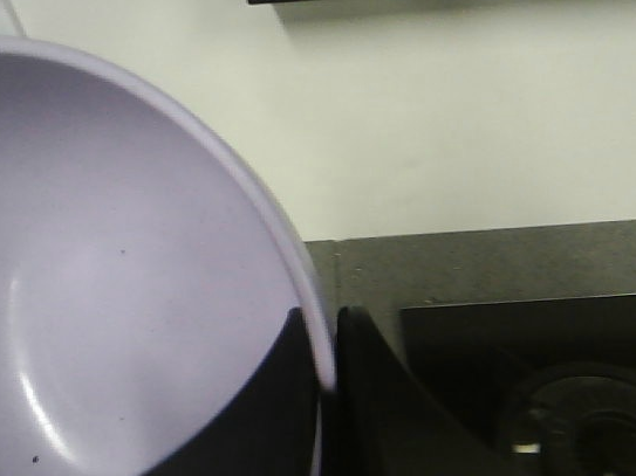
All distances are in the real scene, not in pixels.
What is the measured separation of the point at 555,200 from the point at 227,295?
22.02 inches

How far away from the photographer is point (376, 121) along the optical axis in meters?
0.560

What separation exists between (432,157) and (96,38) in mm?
335

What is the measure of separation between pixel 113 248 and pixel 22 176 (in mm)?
29

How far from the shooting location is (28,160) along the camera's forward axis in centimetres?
14.8

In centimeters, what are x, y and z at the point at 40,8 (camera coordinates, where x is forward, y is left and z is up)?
(48.4, 23.2, 19.2)

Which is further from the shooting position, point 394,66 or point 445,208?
point 445,208

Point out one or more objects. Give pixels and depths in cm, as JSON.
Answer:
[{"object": "small lavender plastic bowl", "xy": [110, 295], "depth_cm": 16.0}]

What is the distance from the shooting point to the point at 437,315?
1.852ft

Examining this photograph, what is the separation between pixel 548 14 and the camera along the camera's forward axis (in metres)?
0.482

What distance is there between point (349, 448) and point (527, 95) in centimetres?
51.6

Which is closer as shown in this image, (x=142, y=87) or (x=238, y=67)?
(x=142, y=87)

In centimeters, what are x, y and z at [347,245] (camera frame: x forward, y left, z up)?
(65.0, -3.3, -0.8)

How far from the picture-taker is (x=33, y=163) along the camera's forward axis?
0.486ft

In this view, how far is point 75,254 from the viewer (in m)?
0.160

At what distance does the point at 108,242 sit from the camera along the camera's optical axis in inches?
6.19

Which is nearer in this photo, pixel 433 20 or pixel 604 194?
pixel 433 20

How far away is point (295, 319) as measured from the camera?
0.110 m
